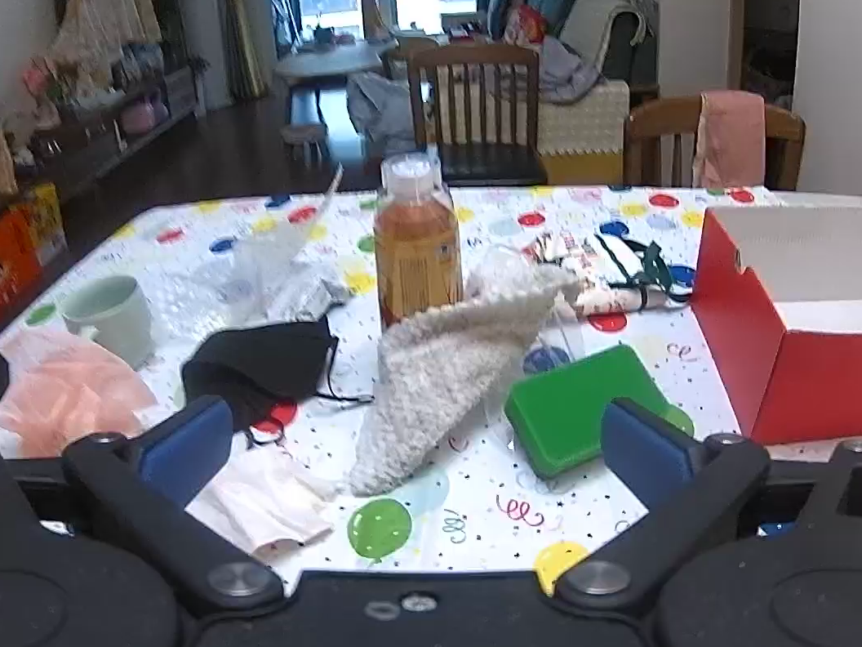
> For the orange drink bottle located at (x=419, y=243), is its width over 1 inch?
yes
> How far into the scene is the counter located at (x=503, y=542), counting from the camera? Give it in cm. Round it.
roughly 35 centimetres
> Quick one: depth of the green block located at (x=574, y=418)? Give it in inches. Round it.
roughly 15 inches
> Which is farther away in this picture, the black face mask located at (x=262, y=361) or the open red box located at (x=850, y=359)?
the black face mask
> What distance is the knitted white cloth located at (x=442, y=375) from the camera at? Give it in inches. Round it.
roughly 17 inches
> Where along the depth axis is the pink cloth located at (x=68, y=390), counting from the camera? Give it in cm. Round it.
roughly 38 centimetres
